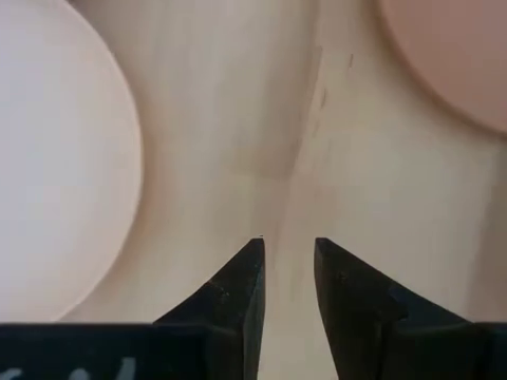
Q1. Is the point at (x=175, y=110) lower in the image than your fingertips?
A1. No

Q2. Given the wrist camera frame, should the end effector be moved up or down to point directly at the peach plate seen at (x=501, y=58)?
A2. Up

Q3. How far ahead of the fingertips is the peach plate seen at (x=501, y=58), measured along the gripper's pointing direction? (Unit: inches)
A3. 3.8 inches

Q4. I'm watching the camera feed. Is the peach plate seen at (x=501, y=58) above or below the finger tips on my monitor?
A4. Above

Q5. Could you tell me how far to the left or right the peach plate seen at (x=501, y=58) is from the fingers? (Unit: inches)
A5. Right by 4.5 inches

